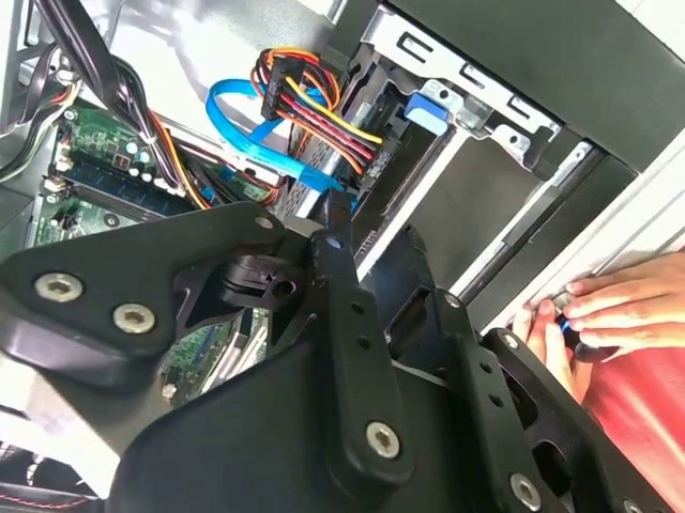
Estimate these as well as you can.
Q1. I want to know how far pixel <486, 19> is from the camera.
A1. 0.131 m

Q2. Which is the more distant of pixel <309, 154> and pixel <523, 84>?
A2. pixel <309, 154>

Q3. What depth does the camera see pixel <131, 265> at?
A3. 0.078 m

Q4. How far away does pixel <373, 223> sit from the point where this was shot?
A4. 0.196 m

Q5. Depth-wise, pixel <453, 110> or pixel <148, 415>: which comes first?
A5. pixel <148, 415>

Q6. Estimate the true distance between pixel <148, 415> and pixel <523, 84>.
A6. 0.147 m

